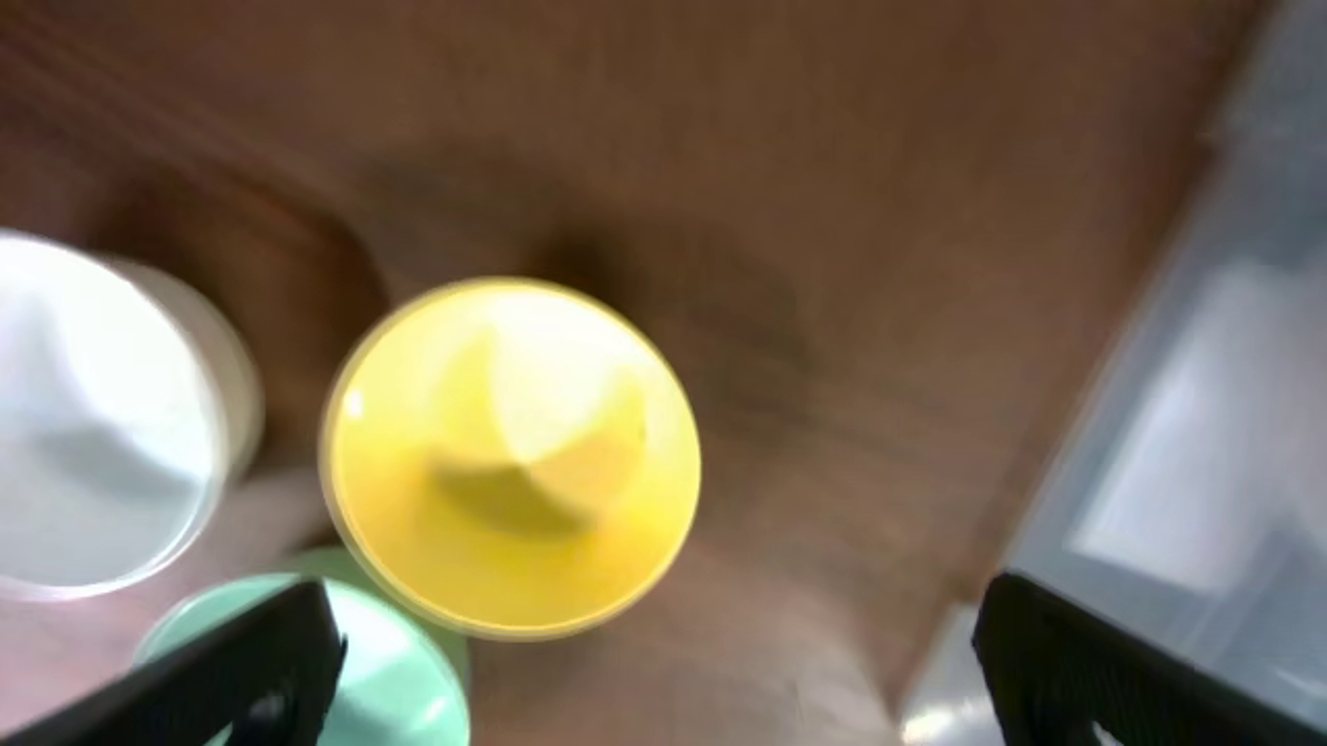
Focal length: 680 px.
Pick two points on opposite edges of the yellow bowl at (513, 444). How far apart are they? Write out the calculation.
Real size ≈ 11.9 cm
Opposite edges: (356, 354), (670, 563)
Size in pixels = √((670 − 356)² + (563 − 354)²) = 377 px
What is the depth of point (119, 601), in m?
0.27
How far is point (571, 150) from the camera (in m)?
0.23
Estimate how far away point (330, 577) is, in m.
0.23
